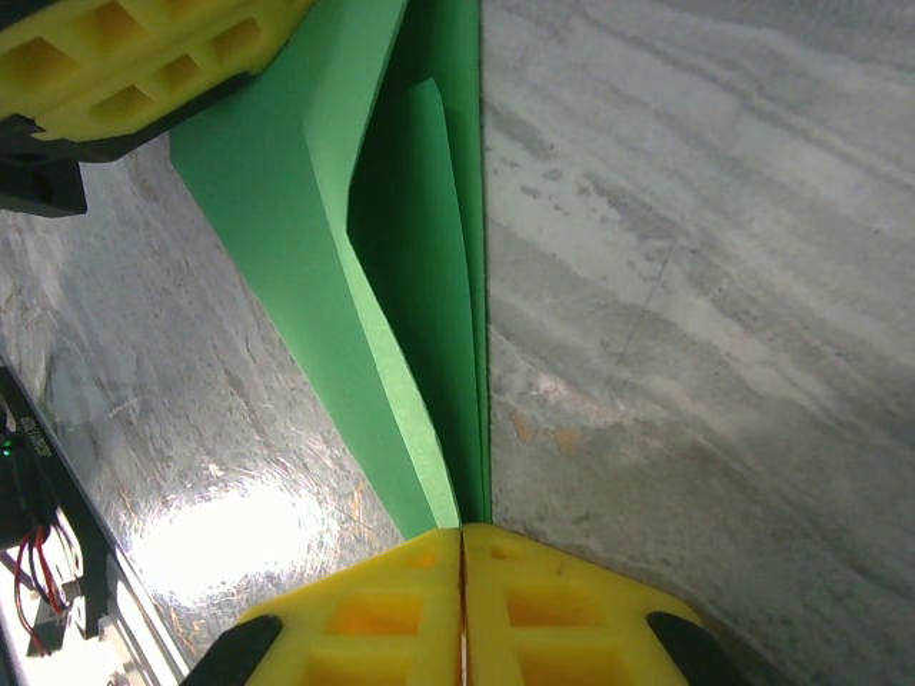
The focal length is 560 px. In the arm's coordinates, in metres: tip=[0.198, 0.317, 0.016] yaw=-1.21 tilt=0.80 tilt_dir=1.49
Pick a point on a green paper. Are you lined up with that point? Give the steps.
Green paper: pixel (273, 159)
Going straight down, the gripper lands at: (476, 548)
Gap right in the picture: about -0.050 m
Gap up in the picture: about 0.071 m
Picture right, in the arm's axes = (cos(yaw), sin(yaw)) = (cos(-1.21), sin(-1.21)) = (0.353, -0.936)
Picture up, in the arm's axes = (-sin(yaw), cos(yaw)) = (0.936, 0.353)
Move = gap right * picture right + gap up * picture up = -0.050 * (0.353, -0.936) + 0.071 * (0.936, 0.353) = (0.049, 0.072) m
Goal = tip + move = (0.198, 0.317) + (0.049, 0.072) = (0.247, 0.389) m
Distance to move = sqrt(0.049^2 + 0.072^2) = 0.087 m
Lined up (within 0.02 m)? 0.087 >= 0.02, so no
